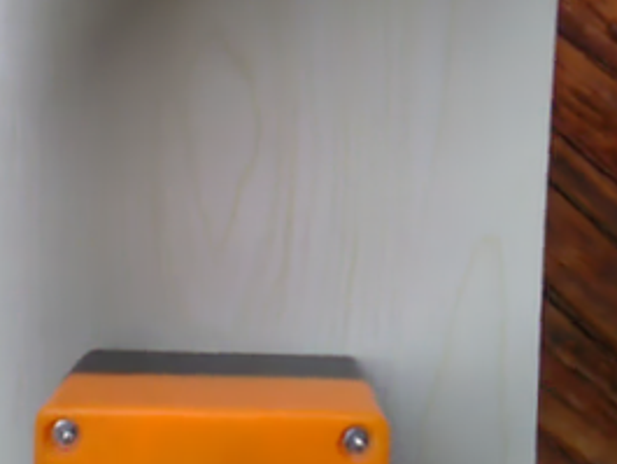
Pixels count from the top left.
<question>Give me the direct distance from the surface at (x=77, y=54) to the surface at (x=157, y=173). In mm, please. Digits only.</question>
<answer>41</answer>
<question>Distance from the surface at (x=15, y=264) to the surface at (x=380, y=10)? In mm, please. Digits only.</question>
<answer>128</answer>
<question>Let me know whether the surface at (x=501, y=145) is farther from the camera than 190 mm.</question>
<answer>yes</answer>
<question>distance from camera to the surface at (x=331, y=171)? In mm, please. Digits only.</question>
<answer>299</answer>
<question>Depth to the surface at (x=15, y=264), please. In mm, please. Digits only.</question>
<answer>300</answer>
